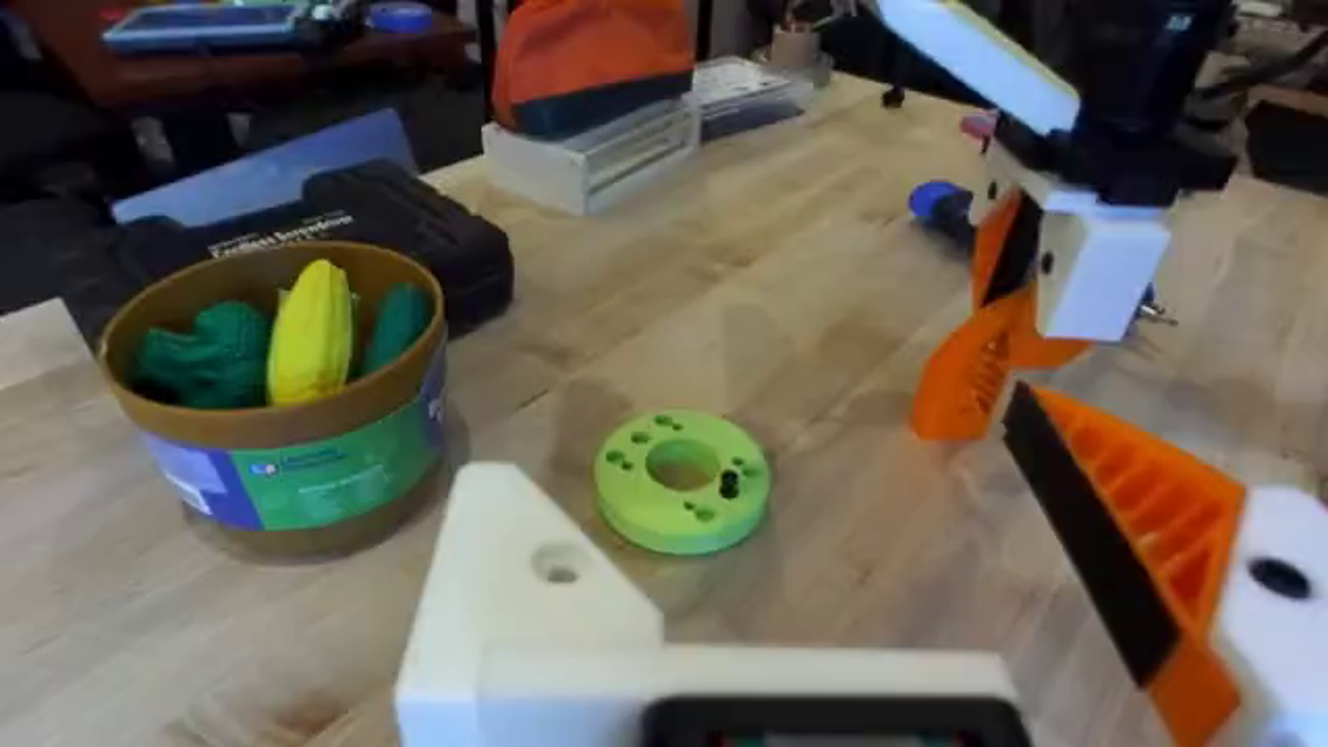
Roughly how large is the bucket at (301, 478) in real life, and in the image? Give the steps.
True size ≈ 15.0 cm
Edge pixels: (266, 251), (284, 556)
Apparent size = √((284 − 266)² + (556 − 251)²) = 306 px
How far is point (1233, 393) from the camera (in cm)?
47.6
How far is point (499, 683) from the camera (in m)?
0.089
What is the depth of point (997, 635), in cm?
33.1
